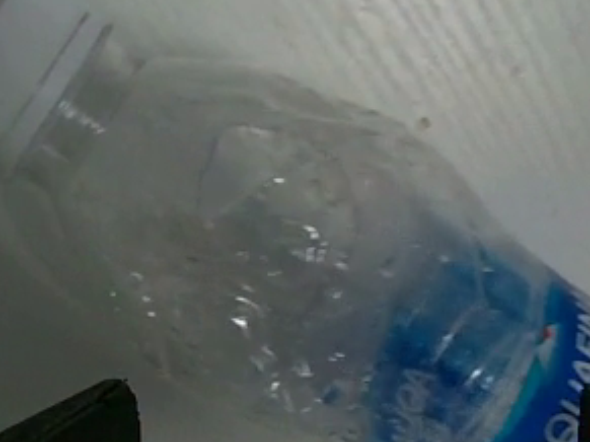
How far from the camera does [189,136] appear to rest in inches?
6.97

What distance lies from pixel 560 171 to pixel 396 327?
0.069 metres

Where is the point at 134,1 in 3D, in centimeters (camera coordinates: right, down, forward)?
(-3.1, -4.3, 16.8)

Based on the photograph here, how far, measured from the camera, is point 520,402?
0.144 m

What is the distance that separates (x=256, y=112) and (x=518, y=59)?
0.062 meters

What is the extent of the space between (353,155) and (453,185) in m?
0.028

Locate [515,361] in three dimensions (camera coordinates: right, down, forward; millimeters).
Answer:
(42, 26, 145)

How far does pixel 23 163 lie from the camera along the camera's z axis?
0.173 metres

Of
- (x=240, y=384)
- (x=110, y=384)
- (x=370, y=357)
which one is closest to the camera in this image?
(x=110, y=384)

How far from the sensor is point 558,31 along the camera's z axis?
0.186 m

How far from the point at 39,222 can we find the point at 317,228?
5.9cm

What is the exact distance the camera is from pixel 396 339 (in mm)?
158

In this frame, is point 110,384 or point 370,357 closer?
point 110,384

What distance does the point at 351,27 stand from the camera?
17.7 cm

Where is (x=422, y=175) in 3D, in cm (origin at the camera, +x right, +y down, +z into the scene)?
(3.0, -1.1, 18.9)

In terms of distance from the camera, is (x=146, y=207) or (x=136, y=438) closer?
(x=136, y=438)

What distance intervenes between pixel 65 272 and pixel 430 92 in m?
0.091

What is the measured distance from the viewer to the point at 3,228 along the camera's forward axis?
177 mm

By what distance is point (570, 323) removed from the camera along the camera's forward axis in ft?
0.500

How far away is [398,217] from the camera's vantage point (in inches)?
7.16

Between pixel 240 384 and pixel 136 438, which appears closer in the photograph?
pixel 136 438

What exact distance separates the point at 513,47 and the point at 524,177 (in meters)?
0.032

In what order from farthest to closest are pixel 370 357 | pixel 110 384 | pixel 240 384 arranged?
1. pixel 240 384
2. pixel 370 357
3. pixel 110 384
